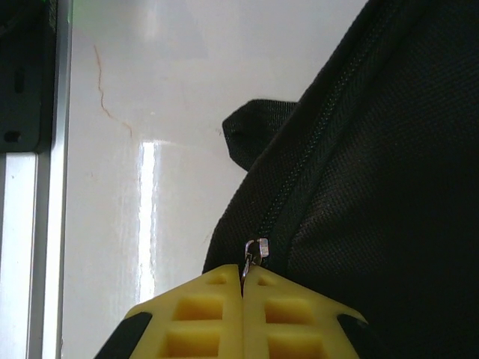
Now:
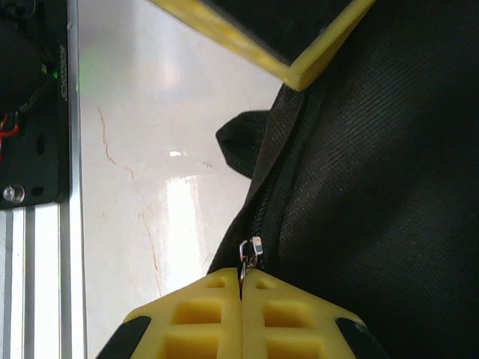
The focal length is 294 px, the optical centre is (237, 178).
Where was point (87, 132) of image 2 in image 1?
[79, 76]
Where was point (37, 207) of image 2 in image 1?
[9, 155]
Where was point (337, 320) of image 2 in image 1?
on the gripper
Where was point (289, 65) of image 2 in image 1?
moved
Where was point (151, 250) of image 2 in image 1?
[146, 219]
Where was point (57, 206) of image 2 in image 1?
[35, 158]
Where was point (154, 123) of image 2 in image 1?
[162, 75]
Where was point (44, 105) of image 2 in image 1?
[25, 34]
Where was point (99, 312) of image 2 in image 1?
[80, 282]
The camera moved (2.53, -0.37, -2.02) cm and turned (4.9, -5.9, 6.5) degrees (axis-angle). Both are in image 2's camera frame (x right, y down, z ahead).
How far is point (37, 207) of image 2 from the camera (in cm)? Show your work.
Match in image 1: (9, 155)
Lens distortion: small
With the camera's turn undone = (9, 155) rotated by (-4.9, 5.9, -6.5) degrees = (54, 203)
Parallax in x = 54 - 37 = 17 px
Pixels from centre = 54 - 237 = -183 px
Depth = (focal length * move right - pixels from centre * move ahead) / parallax = (294 * 2.53 - (-183) * (-2.02)) / 17 = (743.82 - 369.66) / 17 = 374.16 / 17 = 22.0 cm
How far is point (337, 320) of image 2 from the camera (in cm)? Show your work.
Match in image 1: it moves with the camera, so can't triangulate
Depth by eye ~ 6.3 cm
